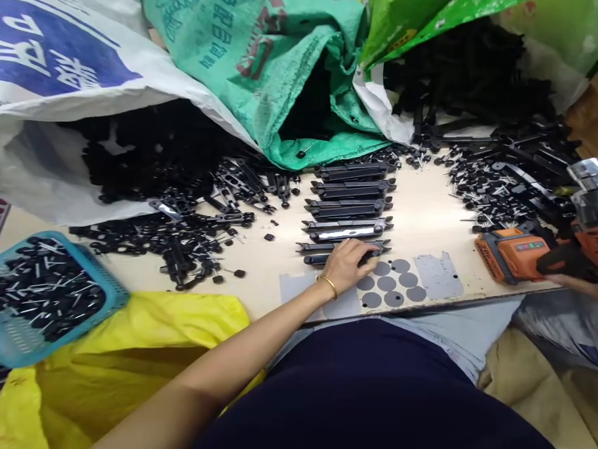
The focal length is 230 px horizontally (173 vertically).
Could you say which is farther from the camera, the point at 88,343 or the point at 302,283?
the point at 88,343

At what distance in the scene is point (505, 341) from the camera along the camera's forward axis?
2.167 ft

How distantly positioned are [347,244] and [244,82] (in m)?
0.466

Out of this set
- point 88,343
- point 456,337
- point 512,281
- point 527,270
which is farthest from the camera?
point 88,343

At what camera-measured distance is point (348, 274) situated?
341 mm

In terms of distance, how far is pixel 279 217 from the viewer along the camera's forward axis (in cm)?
48.5

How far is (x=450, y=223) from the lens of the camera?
1.282ft

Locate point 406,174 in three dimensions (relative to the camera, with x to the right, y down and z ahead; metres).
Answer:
(0.222, -0.137, 0.438)

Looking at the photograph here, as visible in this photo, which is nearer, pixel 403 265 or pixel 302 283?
pixel 403 265

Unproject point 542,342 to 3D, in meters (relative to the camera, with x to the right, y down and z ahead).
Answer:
(0.876, 0.573, 0.673)

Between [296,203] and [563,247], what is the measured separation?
429mm

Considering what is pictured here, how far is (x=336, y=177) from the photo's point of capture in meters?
0.447

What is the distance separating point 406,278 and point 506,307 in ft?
0.689

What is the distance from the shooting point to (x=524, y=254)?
27.1 cm

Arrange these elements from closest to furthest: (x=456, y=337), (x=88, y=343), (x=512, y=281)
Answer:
(x=512, y=281)
(x=456, y=337)
(x=88, y=343)

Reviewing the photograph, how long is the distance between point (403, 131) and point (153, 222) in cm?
57.0

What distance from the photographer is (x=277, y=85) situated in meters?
0.372

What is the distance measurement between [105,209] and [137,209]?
0.177 ft

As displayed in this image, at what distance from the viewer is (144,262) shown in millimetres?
530

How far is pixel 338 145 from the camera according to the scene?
1.561 feet

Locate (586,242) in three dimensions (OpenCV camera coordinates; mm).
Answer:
(280, 24, 169)

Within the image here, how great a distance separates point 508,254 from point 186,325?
52.6 centimetres

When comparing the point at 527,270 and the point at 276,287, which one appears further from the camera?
the point at 276,287
